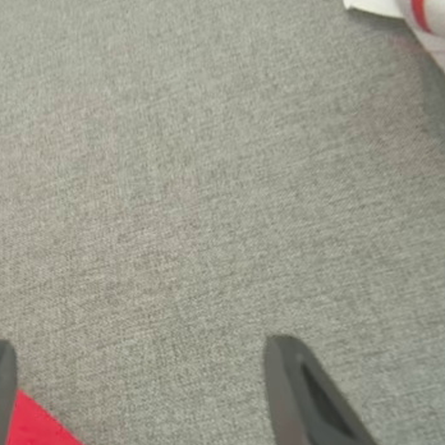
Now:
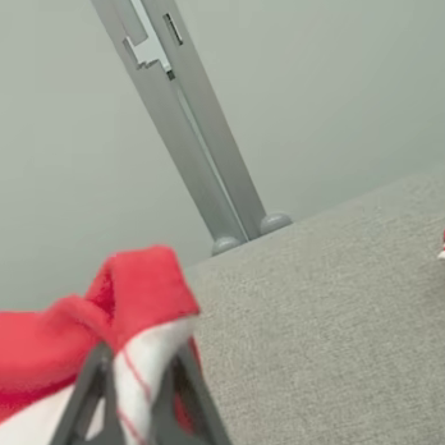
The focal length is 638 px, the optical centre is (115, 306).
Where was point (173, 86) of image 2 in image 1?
out of view
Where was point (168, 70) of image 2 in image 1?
out of view
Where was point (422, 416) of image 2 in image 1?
[239, 64]
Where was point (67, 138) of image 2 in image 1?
out of view
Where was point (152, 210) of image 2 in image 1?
out of view
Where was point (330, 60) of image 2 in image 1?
out of view
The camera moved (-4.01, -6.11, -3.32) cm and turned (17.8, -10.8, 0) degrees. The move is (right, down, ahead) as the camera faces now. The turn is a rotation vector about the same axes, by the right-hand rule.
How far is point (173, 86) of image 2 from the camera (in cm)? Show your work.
In image 1: out of view, so can't triangulate
Estimated depth ≈ 70.9 cm
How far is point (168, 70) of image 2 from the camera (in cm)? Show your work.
In image 1: out of view, so can't triangulate
Estimated depth ≈ 70.1 cm
